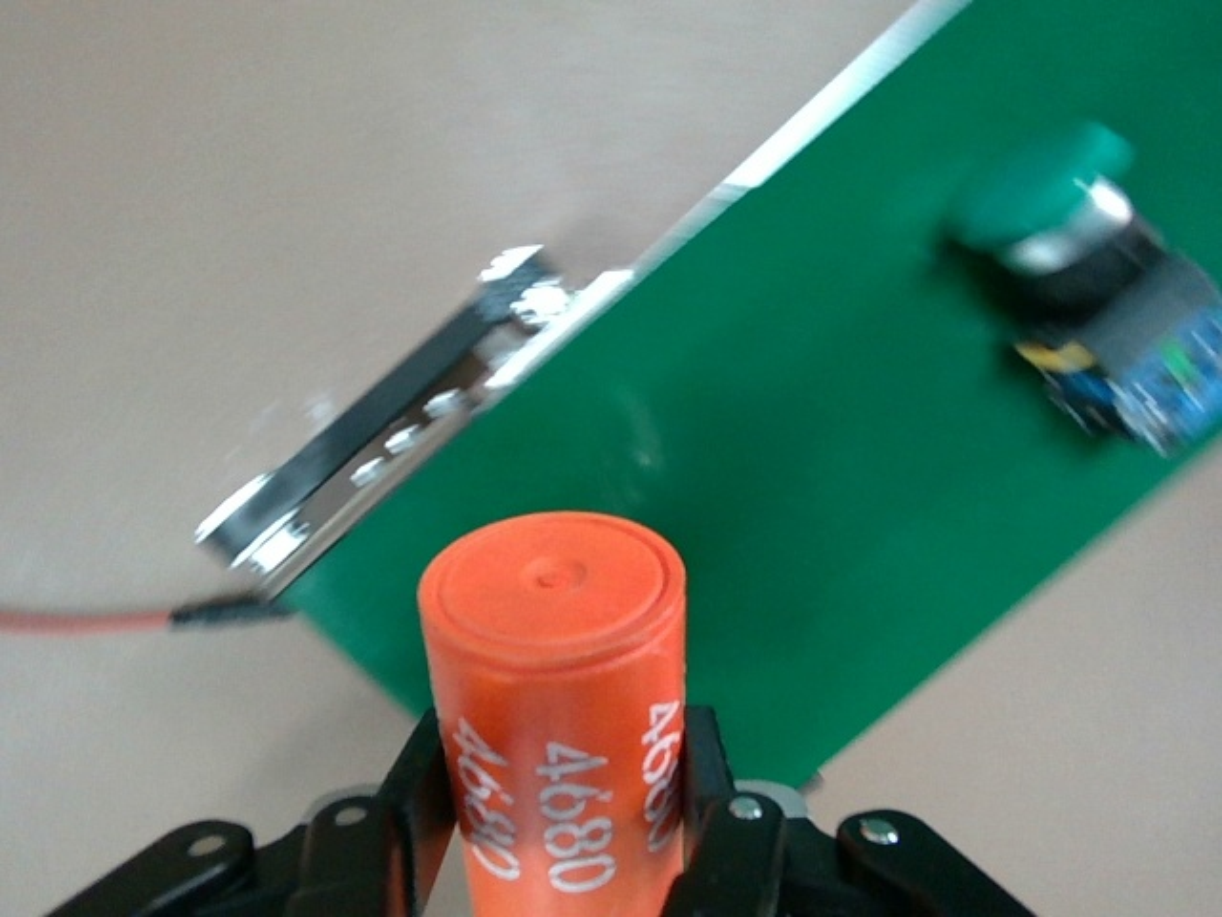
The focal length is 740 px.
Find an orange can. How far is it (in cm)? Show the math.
Pixel: (554, 612)
Edge pixels: (440, 714), (682, 714)
Span in the image = 682 - 440 = 242 px
Actual span ≈ 4.1 cm
Distance from the camera = focal length × actual span / span in the image = 740 × 4.1 / 242 = 12.5 cm
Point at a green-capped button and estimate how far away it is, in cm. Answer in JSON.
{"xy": [1033, 190], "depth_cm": 18.3}
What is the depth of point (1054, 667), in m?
0.307
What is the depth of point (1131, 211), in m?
0.184
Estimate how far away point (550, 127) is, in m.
0.247
